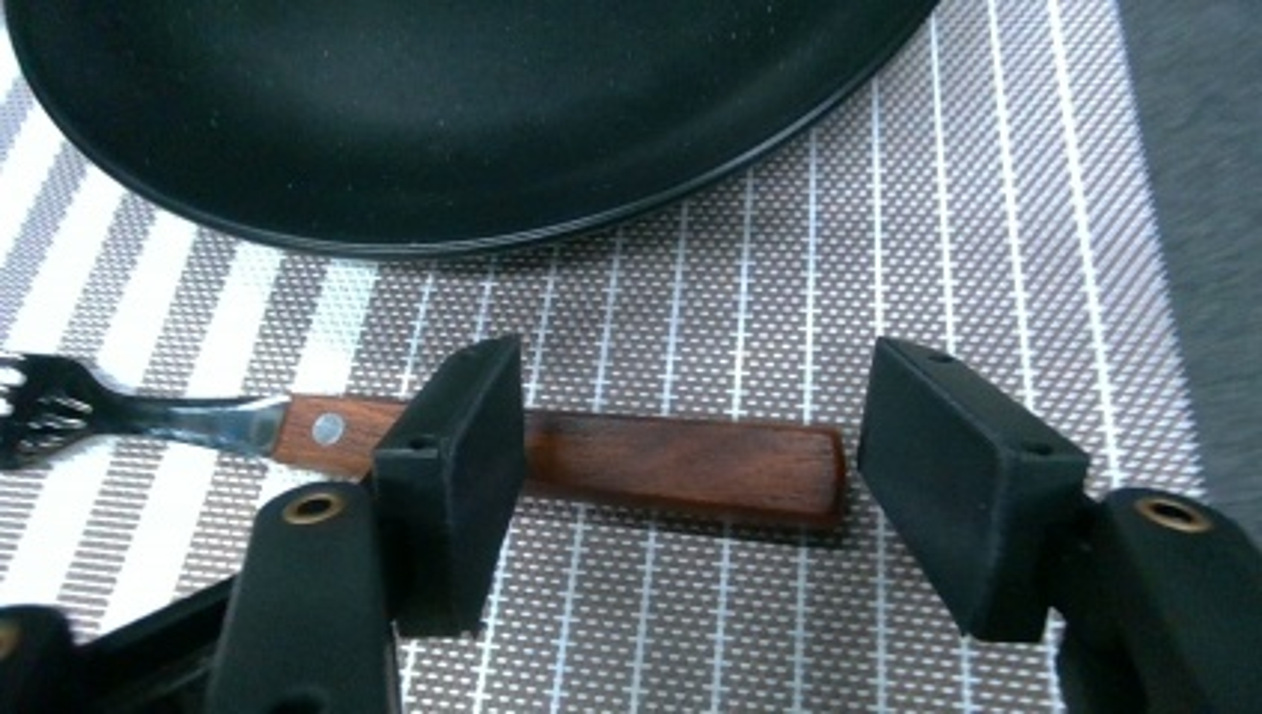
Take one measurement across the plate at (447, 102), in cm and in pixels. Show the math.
Actual span: about 13.5 cm
Edges: (58, 127), (802, 127)
Apparent span = 802 - 58 = 744 px
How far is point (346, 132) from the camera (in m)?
0.13
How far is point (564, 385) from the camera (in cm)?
12.3
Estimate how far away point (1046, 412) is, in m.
0.11
